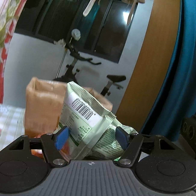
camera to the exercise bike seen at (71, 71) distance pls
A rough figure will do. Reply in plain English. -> Its depth is about 1.48 meters.
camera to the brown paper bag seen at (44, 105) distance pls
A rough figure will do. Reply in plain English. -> Its depth is about 0.28 meters.
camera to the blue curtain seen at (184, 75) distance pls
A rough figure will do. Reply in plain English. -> Its depth is about 0.63 meters.
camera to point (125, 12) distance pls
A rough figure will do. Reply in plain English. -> Its depth is about 1.48 meters.
